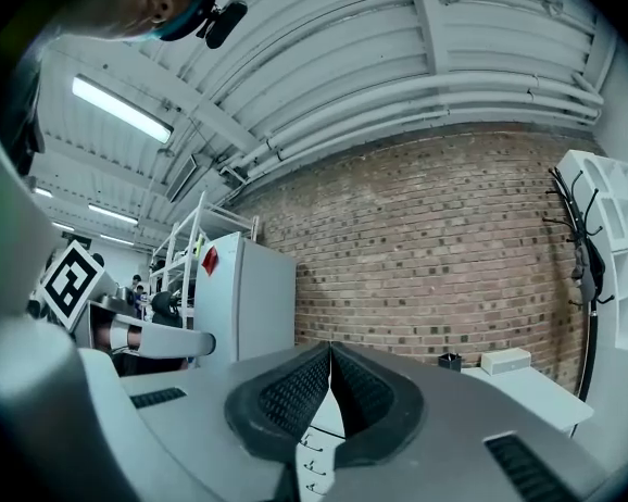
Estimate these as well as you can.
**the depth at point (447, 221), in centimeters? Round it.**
85 centimeters

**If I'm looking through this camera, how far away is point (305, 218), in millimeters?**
1458 millimeters

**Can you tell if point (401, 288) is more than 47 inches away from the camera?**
No

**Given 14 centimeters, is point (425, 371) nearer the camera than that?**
Yes

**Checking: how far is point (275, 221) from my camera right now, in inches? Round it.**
66 inches

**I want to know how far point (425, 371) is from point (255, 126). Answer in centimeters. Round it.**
221 centimeters

